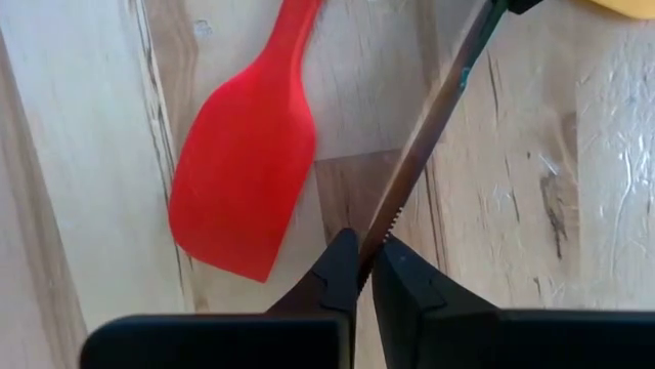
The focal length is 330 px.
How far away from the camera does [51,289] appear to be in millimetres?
105

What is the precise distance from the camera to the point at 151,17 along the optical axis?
3.77 inches

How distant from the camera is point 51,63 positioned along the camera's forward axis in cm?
9.6

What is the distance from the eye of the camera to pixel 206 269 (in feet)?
0.34

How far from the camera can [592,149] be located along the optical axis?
10.5 cm

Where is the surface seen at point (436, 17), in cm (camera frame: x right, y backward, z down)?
(3.0, -9.6, -4.9)

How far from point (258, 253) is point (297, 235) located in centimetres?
1.3

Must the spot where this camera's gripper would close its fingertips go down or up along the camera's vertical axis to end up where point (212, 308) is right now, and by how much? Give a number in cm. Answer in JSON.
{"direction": "down", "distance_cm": 2.1}

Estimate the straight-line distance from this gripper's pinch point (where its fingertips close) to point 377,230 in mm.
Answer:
11

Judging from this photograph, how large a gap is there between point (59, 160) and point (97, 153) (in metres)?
0.01

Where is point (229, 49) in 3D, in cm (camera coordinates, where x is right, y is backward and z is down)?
(-3.0, -9.6, -3.9)

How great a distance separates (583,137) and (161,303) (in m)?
0.14

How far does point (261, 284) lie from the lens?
0.346 feet

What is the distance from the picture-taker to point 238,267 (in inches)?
4.09

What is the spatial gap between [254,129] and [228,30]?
29 mm

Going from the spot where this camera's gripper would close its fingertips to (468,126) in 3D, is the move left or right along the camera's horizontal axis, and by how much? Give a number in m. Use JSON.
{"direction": "right", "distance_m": 0.030}

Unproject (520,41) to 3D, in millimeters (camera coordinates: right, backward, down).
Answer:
(55, -97, -42)

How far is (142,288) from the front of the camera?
0.348 ft

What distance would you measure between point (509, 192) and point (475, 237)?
0.02m

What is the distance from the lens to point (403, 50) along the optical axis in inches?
3.86

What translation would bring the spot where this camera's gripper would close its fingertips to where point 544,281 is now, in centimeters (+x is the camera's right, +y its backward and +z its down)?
(6.0, -0.1, 1.4)

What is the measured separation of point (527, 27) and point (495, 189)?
4.9 cm
